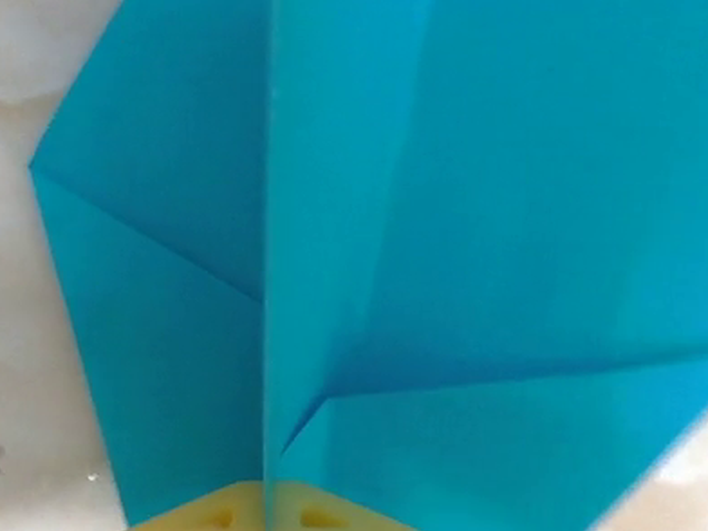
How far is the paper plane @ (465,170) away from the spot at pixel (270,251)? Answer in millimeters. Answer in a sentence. Going straight from the paper plane @ (465,170) to the spot at pixel (270,251) covers 34 millimetres.
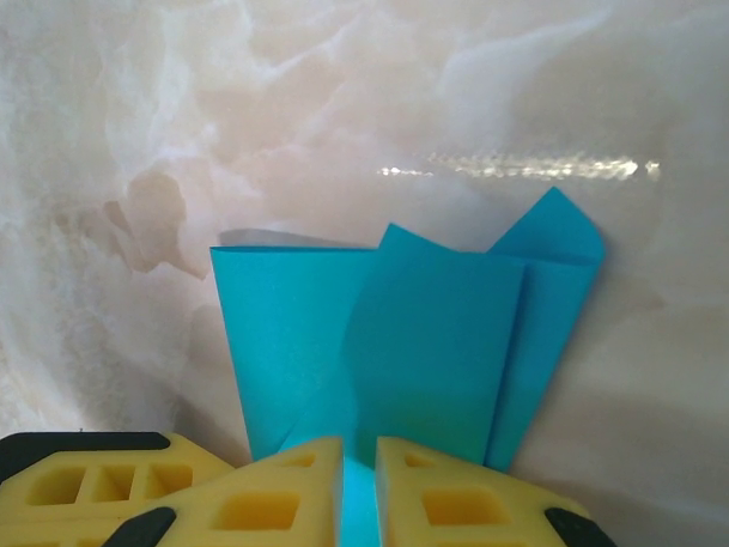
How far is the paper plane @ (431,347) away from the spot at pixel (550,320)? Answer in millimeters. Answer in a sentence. Going straight from the paper plane @ (431,347) to the spot at pixel (550,320) covers 20 millimetres.
